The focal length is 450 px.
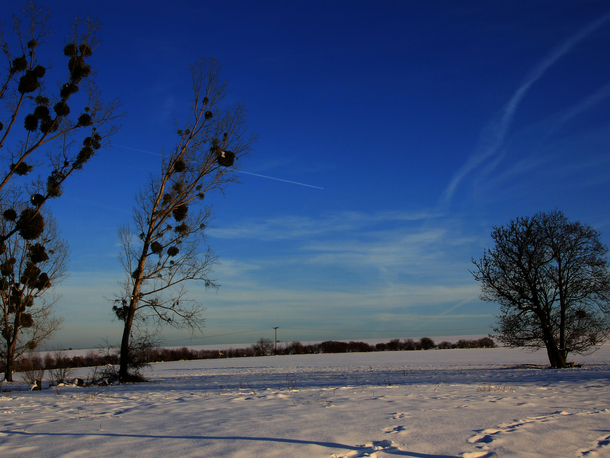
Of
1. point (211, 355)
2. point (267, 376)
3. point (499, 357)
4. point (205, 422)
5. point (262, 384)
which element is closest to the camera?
point (205, 422)

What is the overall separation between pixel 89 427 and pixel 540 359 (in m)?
40.0

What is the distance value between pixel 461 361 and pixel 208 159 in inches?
1001

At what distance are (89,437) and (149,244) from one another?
1314 cm

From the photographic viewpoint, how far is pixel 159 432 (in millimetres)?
5650

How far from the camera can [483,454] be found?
466cm

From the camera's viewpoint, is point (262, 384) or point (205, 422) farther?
point (262, 384)

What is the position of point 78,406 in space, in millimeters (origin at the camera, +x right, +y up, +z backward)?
(-4521, -3542, -8682)

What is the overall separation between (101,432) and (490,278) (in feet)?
63.5

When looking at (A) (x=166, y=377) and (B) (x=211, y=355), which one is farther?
(B) (x=211, y=355)

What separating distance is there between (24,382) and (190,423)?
56.8ft

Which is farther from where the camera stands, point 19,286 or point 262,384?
point 19,286

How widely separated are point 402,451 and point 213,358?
2200 inches

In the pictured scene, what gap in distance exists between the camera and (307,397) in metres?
9.30

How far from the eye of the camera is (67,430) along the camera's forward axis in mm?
5801

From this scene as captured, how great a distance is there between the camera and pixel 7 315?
2249 centimetres

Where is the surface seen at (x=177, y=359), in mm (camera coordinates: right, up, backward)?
(-16352, -16607, -56574)

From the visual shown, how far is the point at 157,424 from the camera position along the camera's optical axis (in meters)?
6.25

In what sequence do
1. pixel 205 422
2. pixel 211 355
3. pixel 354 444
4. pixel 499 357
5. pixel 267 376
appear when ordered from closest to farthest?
pixel 354 444 → pixel 205 422 → pixel 267 376 → pixel 499 357 → pixel 211 355

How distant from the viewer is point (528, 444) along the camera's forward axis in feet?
16.5

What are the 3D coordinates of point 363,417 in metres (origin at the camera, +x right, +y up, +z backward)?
(0.80, -2.67, -6.52)

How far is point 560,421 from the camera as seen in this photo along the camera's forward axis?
20.6ft

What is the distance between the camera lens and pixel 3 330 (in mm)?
22461
